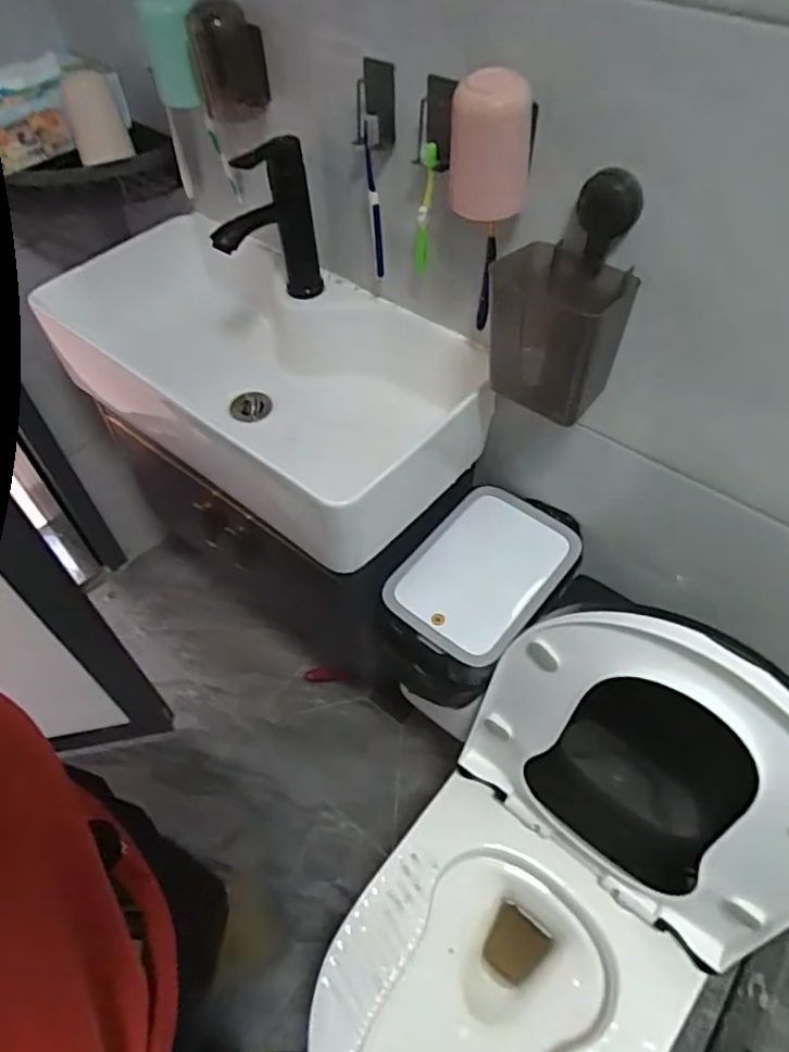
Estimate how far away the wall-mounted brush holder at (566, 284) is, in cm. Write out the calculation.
Edges: (610, 167), (527, 410)
Real size ≈ 25.0 cm
Size in the image = √((610 - 527)² + (410 - 167)²) = 257 px
Focal length ≈ 660 px
Depth = focal length · real size / size in the image = 660 · 25.0 / 257 = 64.2 cm
